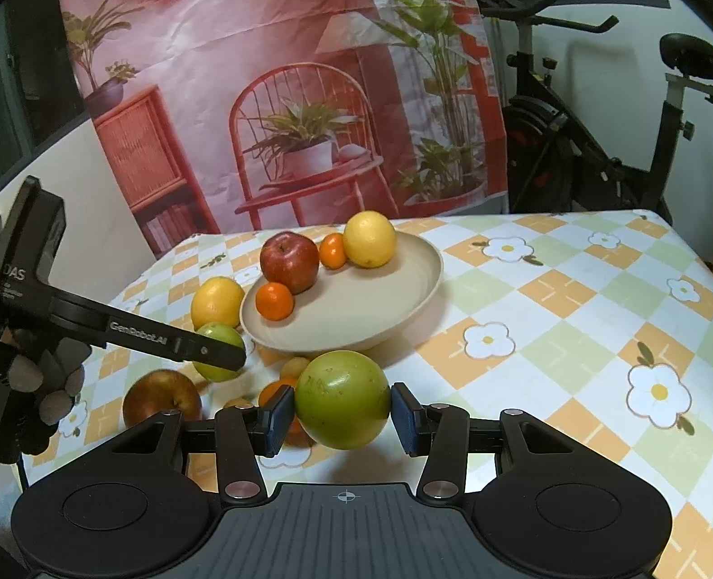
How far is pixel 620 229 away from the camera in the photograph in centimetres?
31.5

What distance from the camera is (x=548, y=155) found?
1000 millimetres

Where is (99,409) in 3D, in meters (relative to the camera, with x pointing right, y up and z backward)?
(-0.284, -0.127, -0.273)

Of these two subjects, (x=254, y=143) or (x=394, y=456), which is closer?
(x=394, y=456)

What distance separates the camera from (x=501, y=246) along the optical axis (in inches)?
13.43

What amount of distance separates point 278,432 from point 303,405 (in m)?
0.03

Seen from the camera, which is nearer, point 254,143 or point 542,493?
point 542,493

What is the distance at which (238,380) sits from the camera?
271 millimetres

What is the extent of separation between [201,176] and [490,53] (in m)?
1.03

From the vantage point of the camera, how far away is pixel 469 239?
373mm

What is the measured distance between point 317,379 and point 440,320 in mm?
166

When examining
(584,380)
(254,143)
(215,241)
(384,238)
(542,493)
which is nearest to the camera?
(542,493)

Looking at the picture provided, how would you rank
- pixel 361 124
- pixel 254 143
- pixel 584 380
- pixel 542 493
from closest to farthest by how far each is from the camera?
pixel 542 493 < pixel 584 380 < pixel 254 143 < pixel 361 124

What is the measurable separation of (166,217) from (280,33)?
1.971 feet

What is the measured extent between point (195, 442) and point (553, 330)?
244mm

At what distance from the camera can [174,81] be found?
0.66m

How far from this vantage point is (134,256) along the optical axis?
1083mm

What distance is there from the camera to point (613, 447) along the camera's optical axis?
0.446ft

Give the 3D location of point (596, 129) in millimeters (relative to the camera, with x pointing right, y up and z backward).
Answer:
(949, 650, -967)

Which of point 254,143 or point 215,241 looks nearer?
point 215,241

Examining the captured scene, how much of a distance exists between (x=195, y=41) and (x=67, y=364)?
2.885ft

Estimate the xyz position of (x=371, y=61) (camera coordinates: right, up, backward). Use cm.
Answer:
(5.1, 67.0, -82.3)

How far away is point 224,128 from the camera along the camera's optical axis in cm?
77.8
